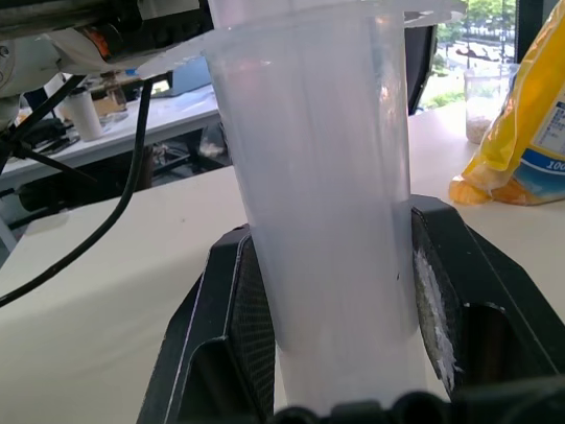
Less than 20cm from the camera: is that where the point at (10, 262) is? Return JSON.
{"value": false}
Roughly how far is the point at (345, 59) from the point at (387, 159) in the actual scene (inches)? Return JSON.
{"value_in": 0.8}
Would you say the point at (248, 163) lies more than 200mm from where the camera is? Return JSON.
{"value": false}
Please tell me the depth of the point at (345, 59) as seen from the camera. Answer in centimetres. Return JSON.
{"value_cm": 6.8}
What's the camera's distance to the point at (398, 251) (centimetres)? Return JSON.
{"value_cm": 8.1}
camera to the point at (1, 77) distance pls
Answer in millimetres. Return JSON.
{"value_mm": 199}
